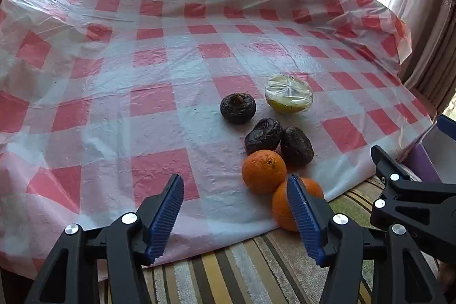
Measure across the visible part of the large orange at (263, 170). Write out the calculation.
Real size ≈ 3.7 cm
Edge pixels: (248, 186), (279, 155)
Size in pixels = √((279 - 248)² + (186 - 155)²) = 44 px
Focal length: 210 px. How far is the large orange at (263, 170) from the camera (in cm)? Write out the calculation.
Depth = focal length × real size / size in pixels = 210 × 3.7 / 44 = 17.7 cm
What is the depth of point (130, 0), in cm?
39.8
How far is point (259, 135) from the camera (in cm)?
19.8
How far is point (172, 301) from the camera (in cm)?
10.0
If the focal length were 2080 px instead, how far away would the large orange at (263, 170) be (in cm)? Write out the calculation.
Depth = focal length × real size / size in pixels = 2080 × 3.7 / 44 = 174.9 cm
